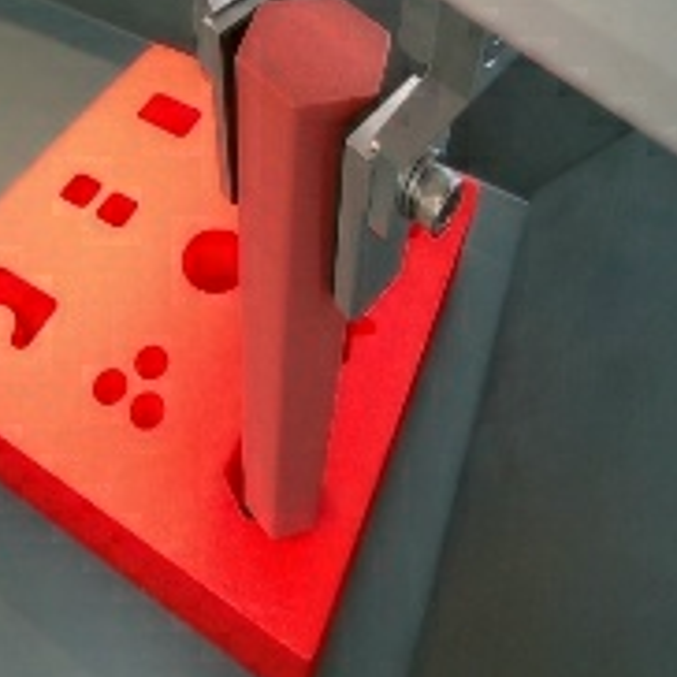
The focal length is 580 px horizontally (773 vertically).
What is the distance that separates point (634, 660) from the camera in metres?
0.196

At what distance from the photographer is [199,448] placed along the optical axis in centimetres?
24.0

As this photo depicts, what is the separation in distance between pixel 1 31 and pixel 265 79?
0.463 meters

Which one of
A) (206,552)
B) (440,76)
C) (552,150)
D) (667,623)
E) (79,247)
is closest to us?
(440,76)

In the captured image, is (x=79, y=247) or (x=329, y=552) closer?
(x=329, y=552)

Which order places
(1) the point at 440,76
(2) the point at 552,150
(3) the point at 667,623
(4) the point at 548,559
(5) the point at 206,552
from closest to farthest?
(1) the point at 440,76 → (3) the point at 667,623 → (5) the point at 206,552 → (4) the point at 548,559 → (2) the point at 552,150

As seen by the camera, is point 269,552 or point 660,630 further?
point 269,552

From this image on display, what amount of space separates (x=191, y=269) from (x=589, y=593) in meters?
0.211

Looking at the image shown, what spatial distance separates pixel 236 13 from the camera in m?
0.132

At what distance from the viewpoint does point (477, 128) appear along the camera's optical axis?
417mm

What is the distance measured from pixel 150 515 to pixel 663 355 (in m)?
0.221

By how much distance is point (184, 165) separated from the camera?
326 mm

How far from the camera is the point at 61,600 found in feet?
0.823

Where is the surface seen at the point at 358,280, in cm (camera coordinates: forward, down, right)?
(13.9, -1.0, 0.5)

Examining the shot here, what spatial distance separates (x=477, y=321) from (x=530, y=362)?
0.048m

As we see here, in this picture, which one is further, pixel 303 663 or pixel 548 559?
pixel 548 559

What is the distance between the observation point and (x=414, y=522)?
292 mm

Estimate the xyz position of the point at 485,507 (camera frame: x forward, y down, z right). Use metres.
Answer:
(0.280, 0.059, 0.068)

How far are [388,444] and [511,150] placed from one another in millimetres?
228

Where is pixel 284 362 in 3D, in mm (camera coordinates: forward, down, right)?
(163, 5, -15)

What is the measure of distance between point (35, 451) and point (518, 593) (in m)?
0.202

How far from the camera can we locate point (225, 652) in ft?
0.819

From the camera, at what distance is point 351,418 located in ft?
0.844
